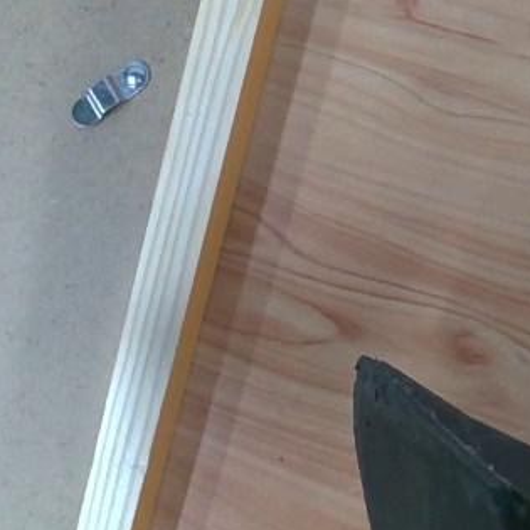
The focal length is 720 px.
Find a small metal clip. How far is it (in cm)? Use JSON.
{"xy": [115, 88], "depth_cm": 18.3}
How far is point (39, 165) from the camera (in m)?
0.194
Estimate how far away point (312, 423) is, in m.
0.187
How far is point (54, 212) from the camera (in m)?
0.194
